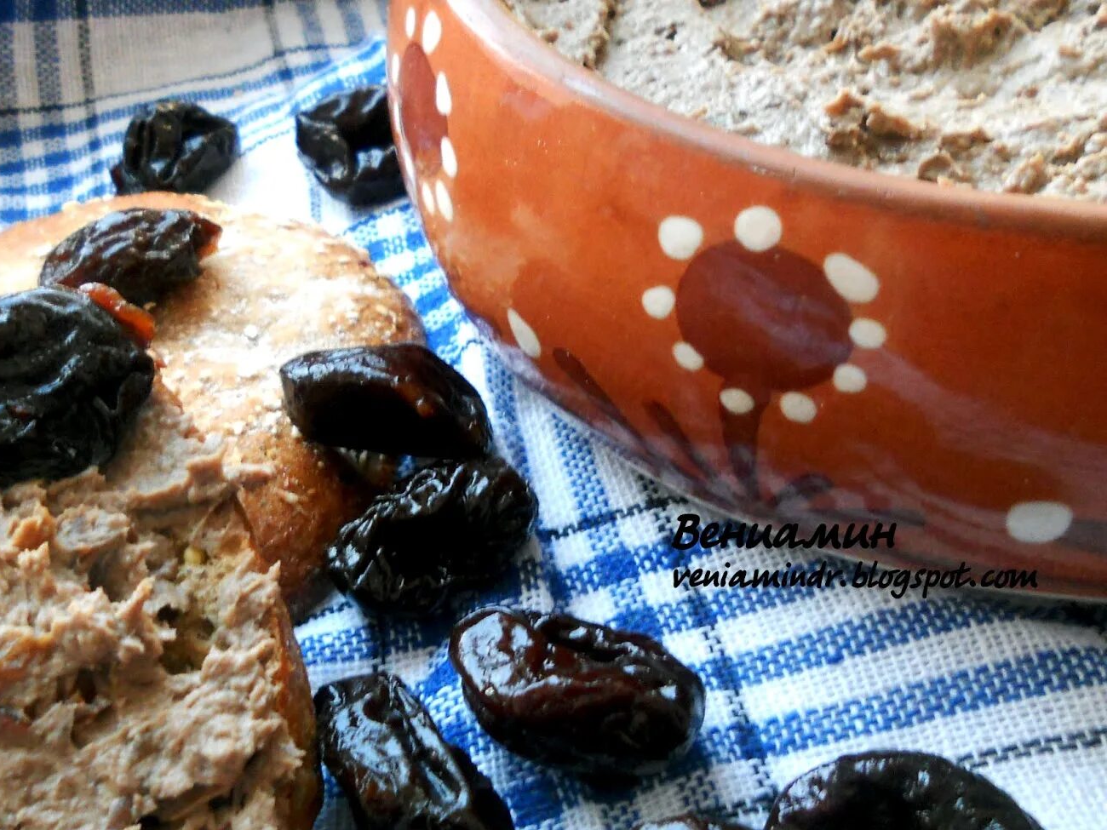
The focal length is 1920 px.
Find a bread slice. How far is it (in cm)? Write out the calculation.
Location: (239, 349)
Edge pixels: (88, 202), (366, 492)
Apparent size = √((366 - 88)² + (492 - 202)²) = 402 px
Real size ≈ 6.0 cm
Distance from the camera = focal length · real size / apparent size = 1920 · 6.0 / 402 = 28.7 cm
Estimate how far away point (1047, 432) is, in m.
0.211
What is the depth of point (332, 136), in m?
0.327
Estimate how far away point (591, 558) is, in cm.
25.9
